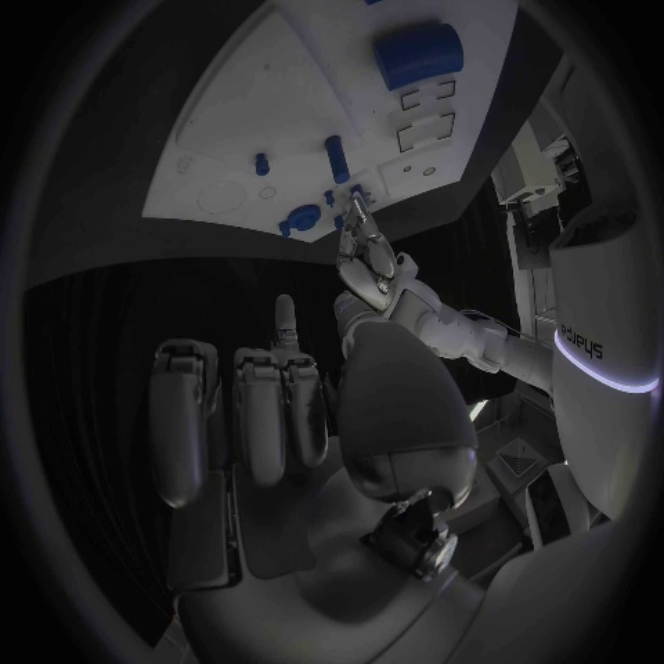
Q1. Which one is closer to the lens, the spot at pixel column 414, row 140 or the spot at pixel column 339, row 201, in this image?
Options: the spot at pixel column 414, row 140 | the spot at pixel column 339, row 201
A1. the spot at pixel column 414, row 140

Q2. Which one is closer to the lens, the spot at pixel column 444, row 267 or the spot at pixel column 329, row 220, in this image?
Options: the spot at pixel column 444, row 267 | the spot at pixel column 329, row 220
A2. the spot at pixel column 329, row 220

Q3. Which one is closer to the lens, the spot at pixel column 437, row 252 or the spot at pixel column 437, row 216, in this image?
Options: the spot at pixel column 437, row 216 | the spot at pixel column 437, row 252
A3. the spot at pixel column 437, row 216

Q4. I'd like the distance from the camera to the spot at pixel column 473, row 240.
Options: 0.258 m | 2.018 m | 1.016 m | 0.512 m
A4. 1.016 m

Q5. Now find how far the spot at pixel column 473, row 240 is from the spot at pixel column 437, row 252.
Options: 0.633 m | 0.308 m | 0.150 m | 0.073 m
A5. 0.308 m

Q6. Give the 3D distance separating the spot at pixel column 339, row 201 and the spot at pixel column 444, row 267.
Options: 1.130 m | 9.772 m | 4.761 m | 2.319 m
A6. 1.130 m

